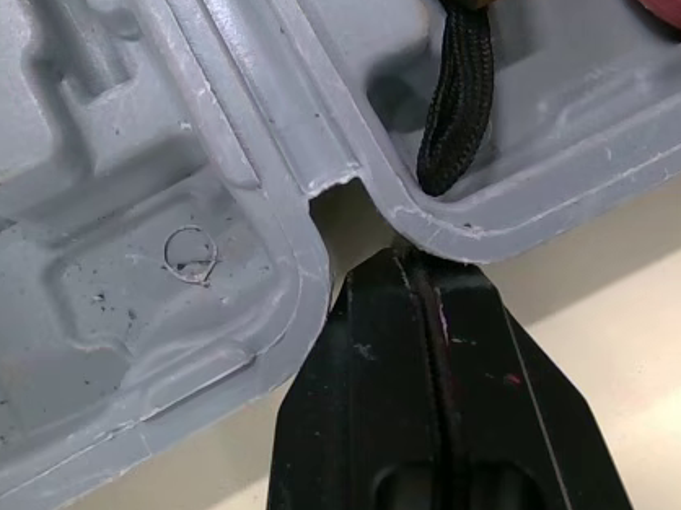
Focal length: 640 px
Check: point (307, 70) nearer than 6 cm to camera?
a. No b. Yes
a. No
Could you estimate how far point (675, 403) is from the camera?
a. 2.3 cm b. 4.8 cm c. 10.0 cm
c. 10.0 cm
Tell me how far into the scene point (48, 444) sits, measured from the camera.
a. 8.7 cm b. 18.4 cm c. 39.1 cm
a. 8.7 cm
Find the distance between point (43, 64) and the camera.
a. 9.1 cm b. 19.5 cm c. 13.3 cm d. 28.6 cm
a. 9.1 cm
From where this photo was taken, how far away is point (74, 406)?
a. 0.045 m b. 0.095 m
b. 0.095 m
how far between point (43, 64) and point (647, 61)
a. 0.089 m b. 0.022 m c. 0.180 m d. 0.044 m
a. 0.089 m
